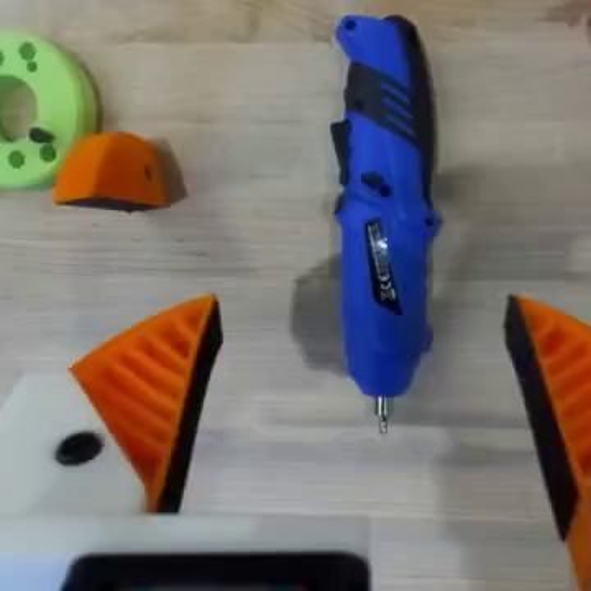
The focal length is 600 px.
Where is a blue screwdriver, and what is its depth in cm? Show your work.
Position in the image: (381, 196)
Endpoints: (337, 222), (438, 219)
Apparent size = sqrt((438 - 337)^2 + (222 - 219)^2) = 101 px
Physical size ≈ 5.4 cm
Distance = focal length * physical size / apparent size = 600 * 5.4 / 101 = 32.1 cm
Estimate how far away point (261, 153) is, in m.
0.352
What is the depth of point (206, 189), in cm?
35.6
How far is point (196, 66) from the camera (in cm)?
35.0
